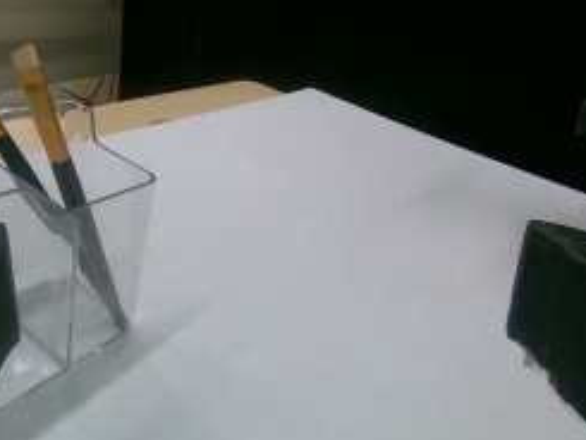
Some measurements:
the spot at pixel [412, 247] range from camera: 406 mm
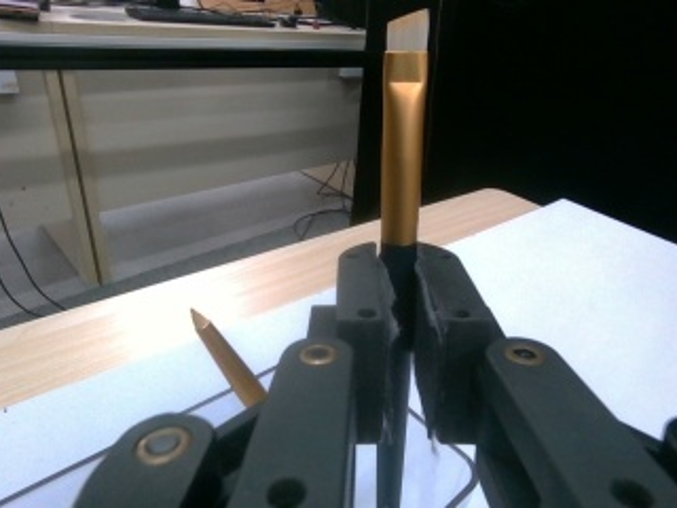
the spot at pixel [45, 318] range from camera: 331 mm
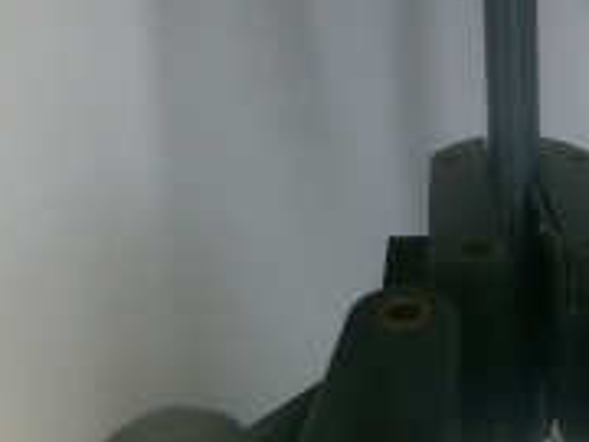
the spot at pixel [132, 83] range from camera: 190 mm
